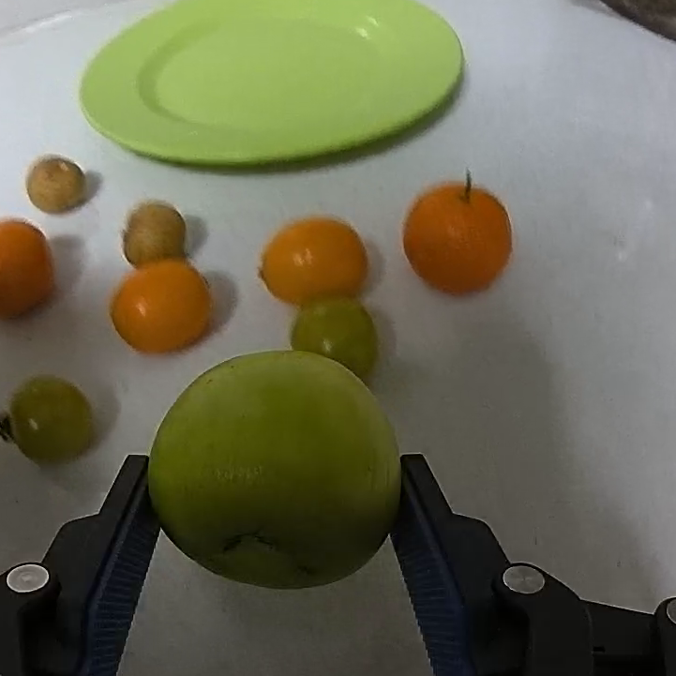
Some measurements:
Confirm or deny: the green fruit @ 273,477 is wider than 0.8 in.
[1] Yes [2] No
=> 1
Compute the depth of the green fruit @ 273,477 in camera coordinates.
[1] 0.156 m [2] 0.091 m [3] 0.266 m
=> 2
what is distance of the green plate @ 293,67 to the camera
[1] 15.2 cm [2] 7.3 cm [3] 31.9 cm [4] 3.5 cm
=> 3
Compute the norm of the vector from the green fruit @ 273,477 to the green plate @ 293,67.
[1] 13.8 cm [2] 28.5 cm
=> 2
